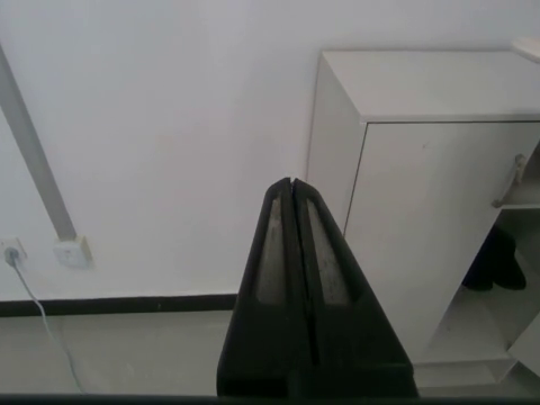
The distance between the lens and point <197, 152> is 29.4 in.
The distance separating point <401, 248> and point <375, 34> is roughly 14.4 in.
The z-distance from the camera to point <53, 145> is 28.0 in.
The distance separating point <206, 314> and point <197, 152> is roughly 20.8 in.
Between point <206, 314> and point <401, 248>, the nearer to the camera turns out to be point <401, 248>.
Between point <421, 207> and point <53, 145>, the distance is 26.6 in.
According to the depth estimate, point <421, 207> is 20.2 in from the camera.
